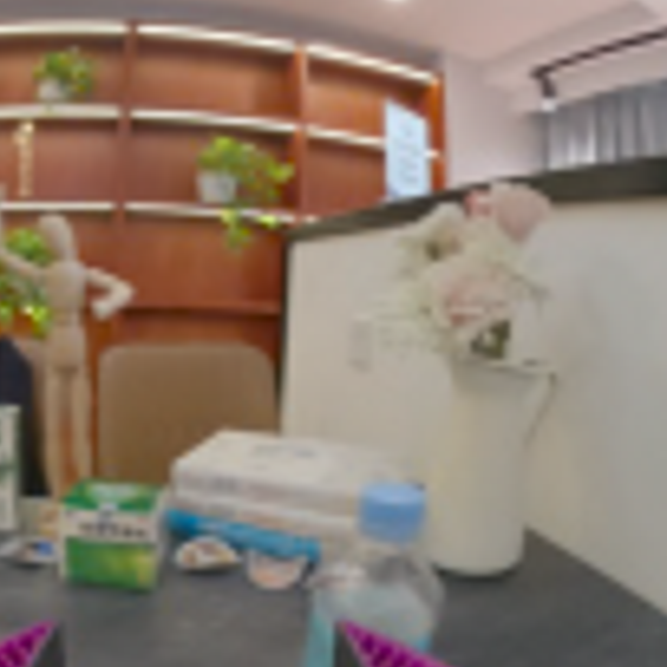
Prompt: Depth reading at point 35,474? Tell me briefly.
Response: It's about 102.6 cm away.

Prompt: What distance separates point 297,147 from the camera? Tell me briefly.
Response: Estimated at 248.0 cm.

Prompt: More than 76 cm between the camera and point 297,264?
Response: yep

Prompt: Roughly how far is point 297,147 from point 35,474 in the actual scene? Tell me briefly.
Response: 189.5 cm or so.

